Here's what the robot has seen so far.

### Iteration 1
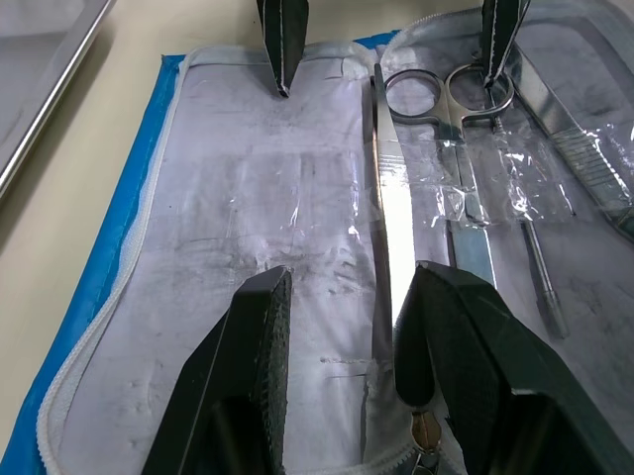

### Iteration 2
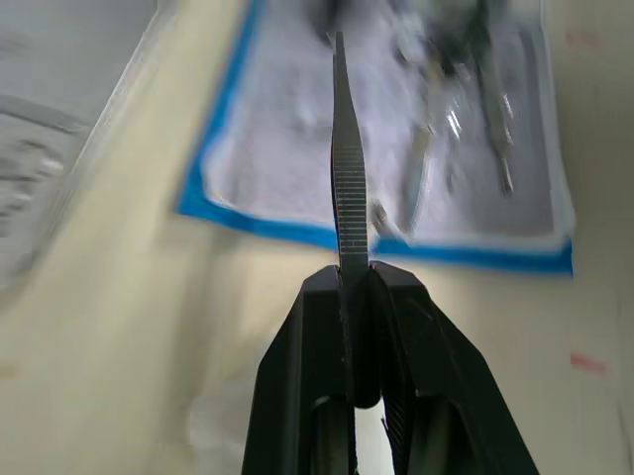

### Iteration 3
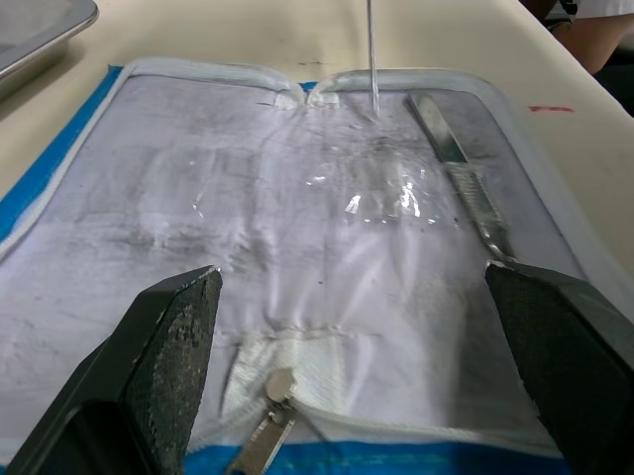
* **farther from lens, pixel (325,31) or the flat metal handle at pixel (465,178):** Pixel (325,31).
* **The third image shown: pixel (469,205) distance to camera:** 132 mm.
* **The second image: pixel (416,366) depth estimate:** 62 mm.
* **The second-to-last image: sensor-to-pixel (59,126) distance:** 210 mm.
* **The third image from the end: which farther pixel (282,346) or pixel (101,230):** Pixel (101,230).
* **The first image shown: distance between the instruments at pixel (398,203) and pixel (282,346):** 54 mm.
